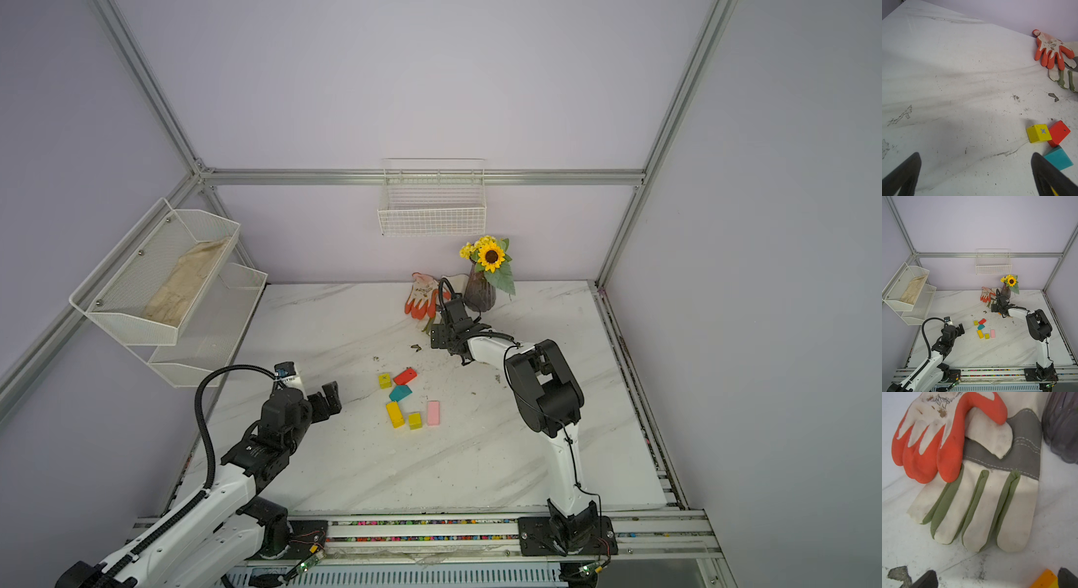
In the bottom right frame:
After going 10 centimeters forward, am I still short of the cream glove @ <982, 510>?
no
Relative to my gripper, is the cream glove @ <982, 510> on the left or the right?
left
